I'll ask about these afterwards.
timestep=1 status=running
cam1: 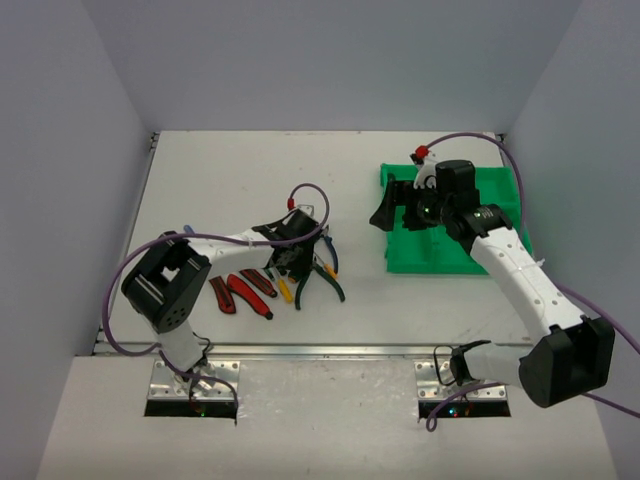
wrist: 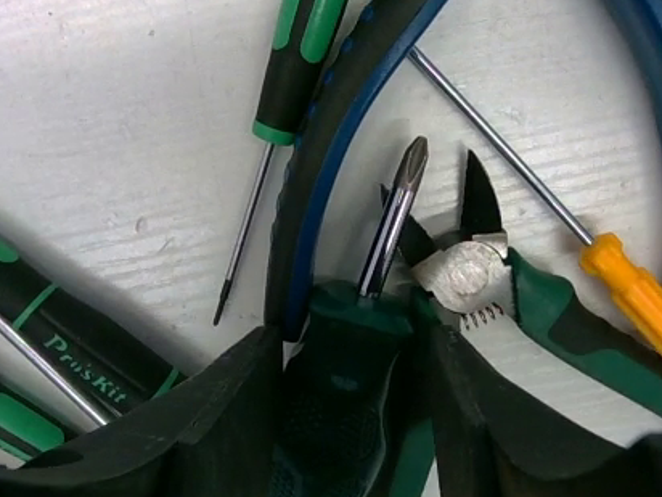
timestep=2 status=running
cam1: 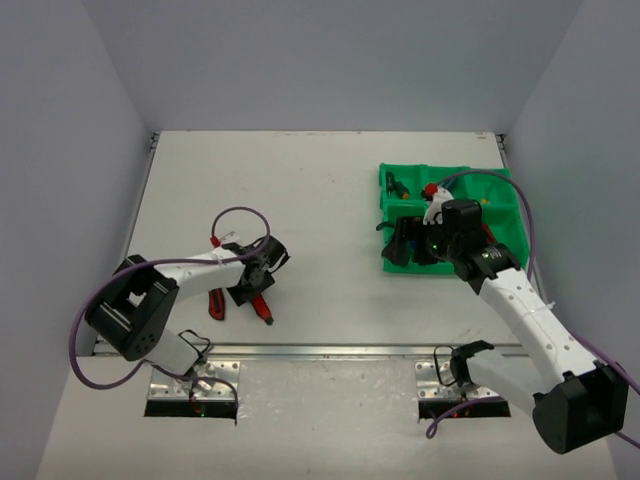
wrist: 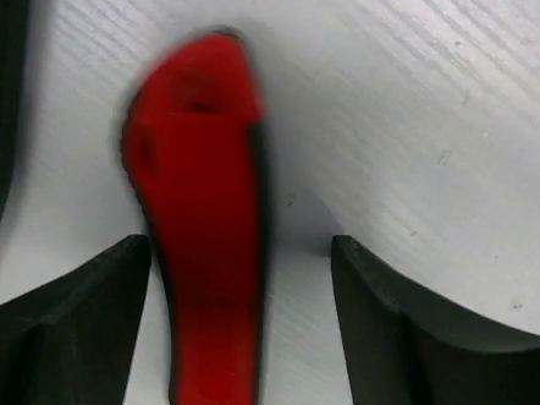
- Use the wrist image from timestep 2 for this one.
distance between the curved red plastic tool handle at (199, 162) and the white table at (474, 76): 0.08 m.
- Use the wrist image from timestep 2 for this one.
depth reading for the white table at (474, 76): 0.13 m.
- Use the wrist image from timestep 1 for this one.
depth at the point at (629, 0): 0.13 m.
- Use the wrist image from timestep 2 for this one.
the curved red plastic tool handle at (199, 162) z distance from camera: 0.12 m.
